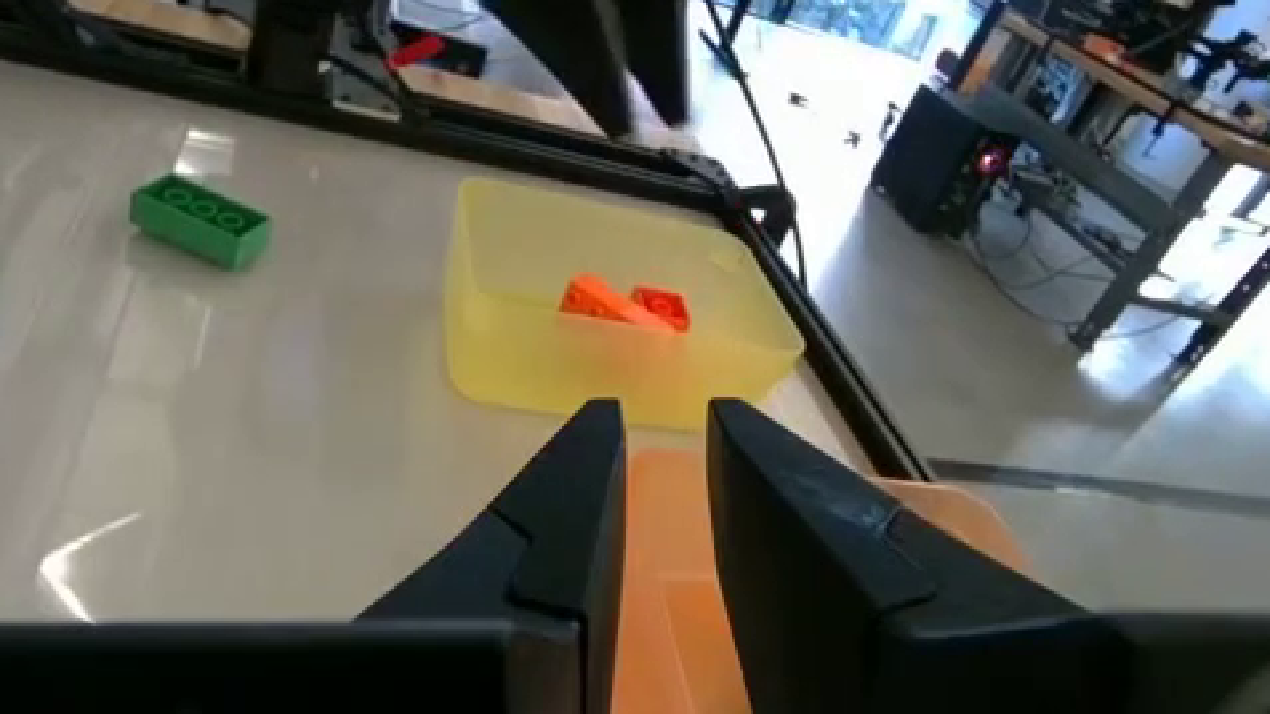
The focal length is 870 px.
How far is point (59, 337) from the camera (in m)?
0.377
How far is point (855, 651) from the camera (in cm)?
6.4
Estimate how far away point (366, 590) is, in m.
0.325
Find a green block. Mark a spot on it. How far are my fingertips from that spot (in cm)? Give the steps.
Where the fingertips would meet: at (685, 442), depth ≈ 10.9 cm
Green block: at (185, 211), depth ≈ 45.5 cm
Forward = object depth - fingertip depth = 45.5 - 10.9 = 34.6 cm
Right of the fingertips ≈ -23.1 cm
Down from the fingertips ≈ -6.2 cm
Distance = √(forward² + right² + down²) = √(34.6² + (-23.1)² + (-6.2)²) = 42.1 cm
